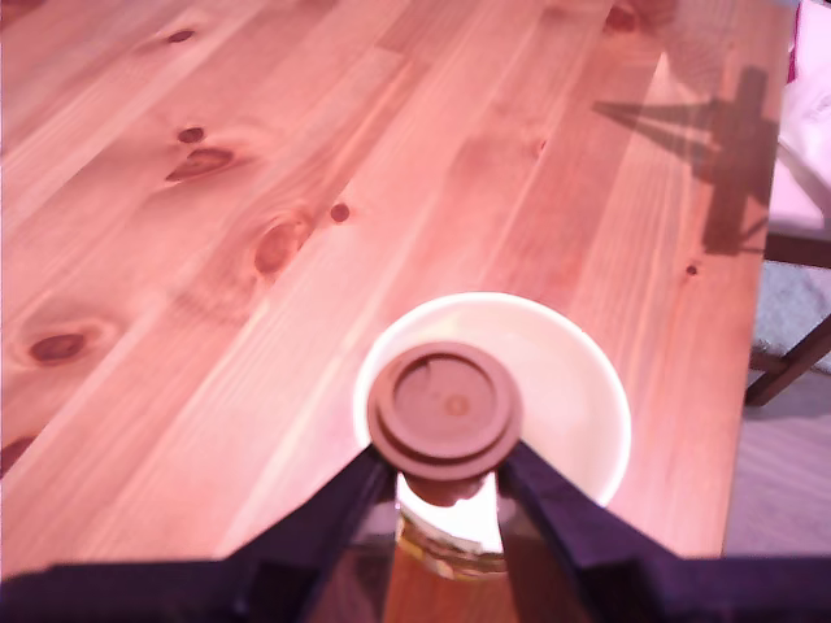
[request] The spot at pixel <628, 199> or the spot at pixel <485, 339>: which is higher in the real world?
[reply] the spot at pixel <485, 339>
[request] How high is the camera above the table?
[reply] ~23.7 centimetres
